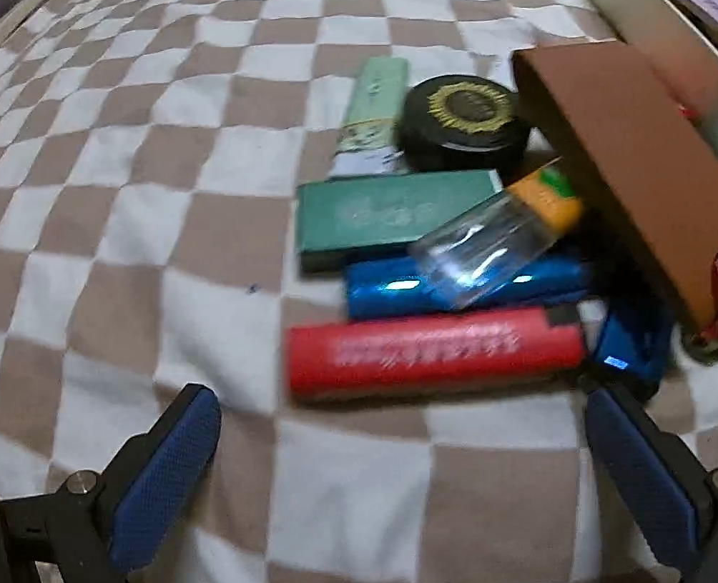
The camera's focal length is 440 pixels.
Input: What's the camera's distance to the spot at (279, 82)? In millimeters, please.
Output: 187
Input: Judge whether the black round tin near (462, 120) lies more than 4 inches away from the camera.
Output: yep
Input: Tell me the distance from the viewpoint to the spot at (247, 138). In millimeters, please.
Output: 167
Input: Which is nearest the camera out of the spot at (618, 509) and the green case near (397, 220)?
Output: spot at (618, 509)
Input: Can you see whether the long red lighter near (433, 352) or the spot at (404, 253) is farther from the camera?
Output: spot at (404, 253)
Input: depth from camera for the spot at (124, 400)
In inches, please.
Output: 5
